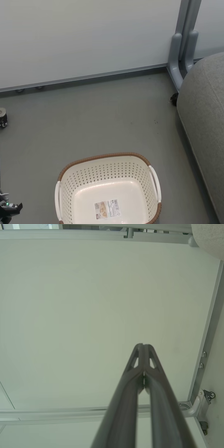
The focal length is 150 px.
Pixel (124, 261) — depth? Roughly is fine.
61 cm.
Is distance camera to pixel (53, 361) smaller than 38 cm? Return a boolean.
False
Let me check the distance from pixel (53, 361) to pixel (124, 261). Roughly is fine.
63 cm.
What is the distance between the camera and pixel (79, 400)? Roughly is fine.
100 cm.
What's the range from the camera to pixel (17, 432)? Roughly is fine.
94 cm.
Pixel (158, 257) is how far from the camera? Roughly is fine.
59 cm.
